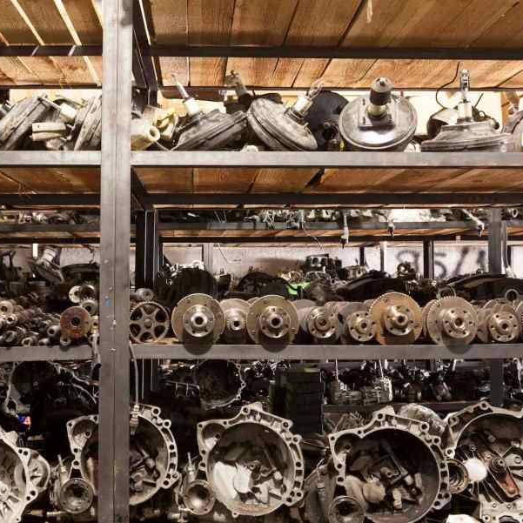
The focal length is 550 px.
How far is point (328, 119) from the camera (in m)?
2.787
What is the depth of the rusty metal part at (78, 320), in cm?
240.4
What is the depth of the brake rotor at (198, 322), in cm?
243.8
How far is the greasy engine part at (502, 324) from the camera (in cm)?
253.9
